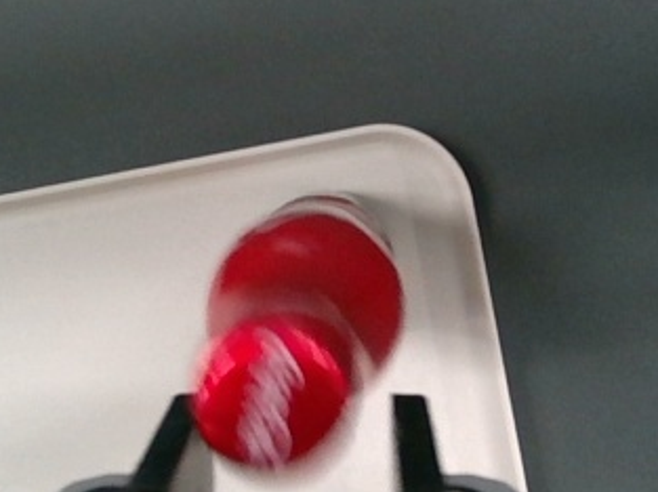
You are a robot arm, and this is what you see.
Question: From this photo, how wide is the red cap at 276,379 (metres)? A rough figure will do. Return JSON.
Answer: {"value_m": 0.03}

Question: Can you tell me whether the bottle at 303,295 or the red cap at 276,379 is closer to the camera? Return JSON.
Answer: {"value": "red cap"}

